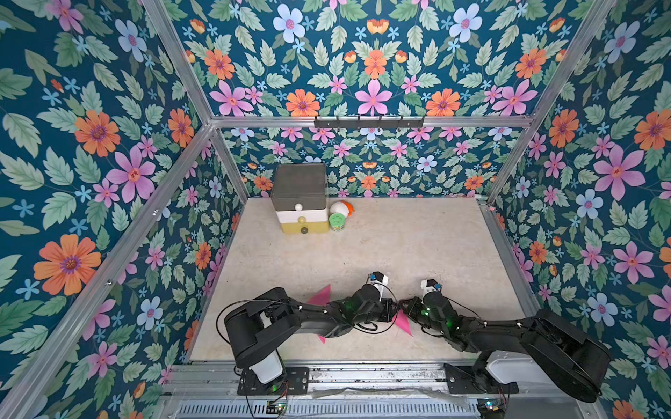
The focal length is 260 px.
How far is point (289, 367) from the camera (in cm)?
77.0
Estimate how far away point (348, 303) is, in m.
0.69
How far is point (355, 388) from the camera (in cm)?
74.1
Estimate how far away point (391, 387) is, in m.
0.74
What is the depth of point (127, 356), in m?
0.64
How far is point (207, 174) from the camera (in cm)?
97.5
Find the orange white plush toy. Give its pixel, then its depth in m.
(340, 206), 1.119 m
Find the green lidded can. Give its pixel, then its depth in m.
(337, 221), 1.070 m
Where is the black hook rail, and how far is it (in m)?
(338, 124), 0.931 m
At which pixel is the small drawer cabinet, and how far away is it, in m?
(299, 201), 0.956 m
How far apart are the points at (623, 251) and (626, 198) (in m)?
0.14
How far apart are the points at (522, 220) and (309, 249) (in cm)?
88.0
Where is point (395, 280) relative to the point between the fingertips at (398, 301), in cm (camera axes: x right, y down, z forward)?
-0.2, -5.6, 7.2
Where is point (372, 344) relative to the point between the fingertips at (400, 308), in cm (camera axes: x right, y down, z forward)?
-9.1, 11.3, -1.4
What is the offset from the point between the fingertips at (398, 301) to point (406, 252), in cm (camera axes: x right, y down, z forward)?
5.9, -14.9, 15.2
